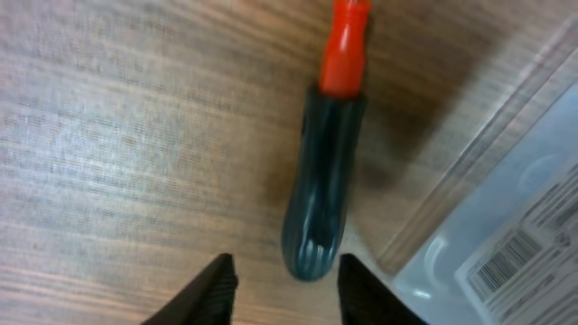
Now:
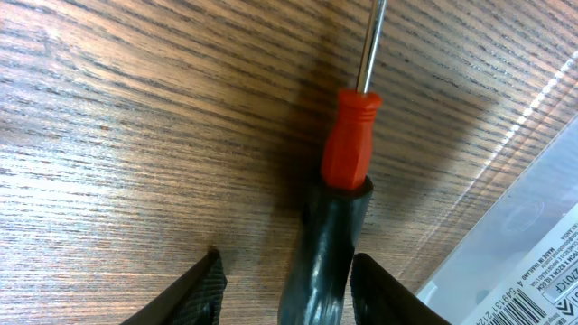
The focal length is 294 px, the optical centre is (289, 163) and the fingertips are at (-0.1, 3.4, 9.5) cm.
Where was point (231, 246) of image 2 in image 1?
[237, 160]
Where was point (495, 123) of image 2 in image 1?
[506, 60]
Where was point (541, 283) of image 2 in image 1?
[541, 220]
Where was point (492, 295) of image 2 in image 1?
[493, 237]
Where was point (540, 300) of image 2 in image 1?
[538, 236]
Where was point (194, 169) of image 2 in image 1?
[205, 76]
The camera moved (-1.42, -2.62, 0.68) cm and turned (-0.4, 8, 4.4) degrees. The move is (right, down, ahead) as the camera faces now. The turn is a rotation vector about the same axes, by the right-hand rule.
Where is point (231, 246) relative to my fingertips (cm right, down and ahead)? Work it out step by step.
Match in image 1: (237, 160)
Lens distortion: small
Without the rotation = (237, 160) rotated by (0.4, -8, -4.4) degrees = (193, 164)
Shift in y = 164 − 246 = -82 px
Pixels from centre = 164 − 163 = 1 px
Depth = (focal length × move down − pixels from centre × move ahead) / shift = (294 × (-2.62) − 1 × 0.68) / (-82) = (-770.28 − 0.68) / (-82) = -770.96 / (-82) = 9.4 cm
Right of the camera = (x − centre x) × depth / focal length = (231 − 289) × 9.4 / 294 = -1.9 cm
Down from the camera = (y − centre y) × depth / focal length = (246 − 163) × 9.4 / 294 = 2.7 cm
From the fingertips = (right, down, depth) − fingertips = (-1.9, 2.7, 9.4) − (-0.1, 3.4, 9.5) = (-1.8, -0.7, -0.1) cm
Between the fingers? yes
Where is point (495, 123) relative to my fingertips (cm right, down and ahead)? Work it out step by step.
Match in image 1: (506, 60)
Lens distortion: small
Without the rotation = (506, 60) rotated by (0.4, -8, -4.4) degrees = (441, 53)
Shift in y = 53 − 123 = -70 px
Pixels from centre = 53 − 163 = -110 px
Depth = (focal length × move down − pixels from centre × move ahead) / shift = (294 × (-2.62) − (-110) × 0.68) / (-70) = (-770.28 − (-74.8)) / (-70) = -695.48 / (-70) = 9.9 cm
Right of the camera = (x − centre x) × depth / focal length = (495 − 289) × 9.9 / 294 = 6.9 cm
Down from the camera = (y − centre y) × depth / focal length = (123 − 163) × 9.9 / 294 = -1.3 cm
From the fingertips = (right, down, depth) − fingertips = (6.9, -1.3, 9.9) − (-0.1, 3.4, 9.5) = (7.0, -4.7, 0.4) cm
Between the fingers? no
